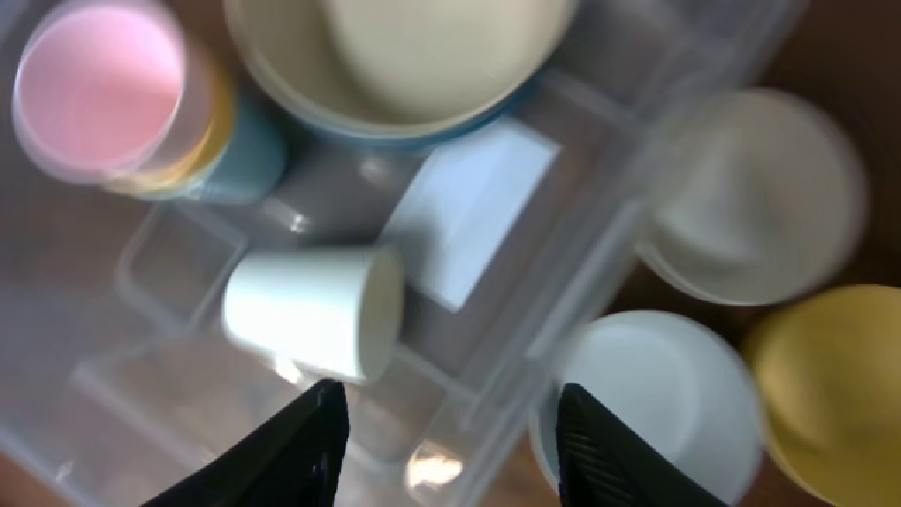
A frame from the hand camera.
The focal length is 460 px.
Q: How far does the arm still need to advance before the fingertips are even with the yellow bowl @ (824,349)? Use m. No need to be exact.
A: roughly 0.16 m
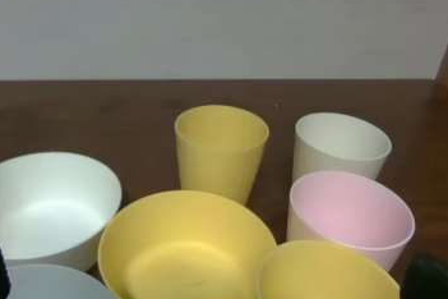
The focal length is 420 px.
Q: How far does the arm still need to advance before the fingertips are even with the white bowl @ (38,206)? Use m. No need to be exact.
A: roughly 0.22 m
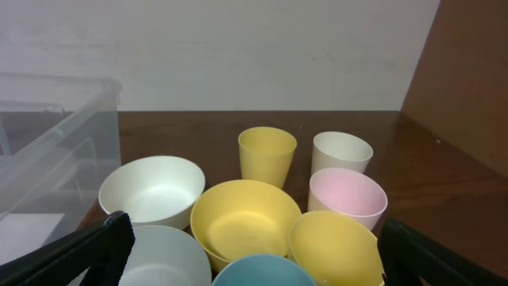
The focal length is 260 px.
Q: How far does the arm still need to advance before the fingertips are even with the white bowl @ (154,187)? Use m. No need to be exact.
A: roughly 0.23 m
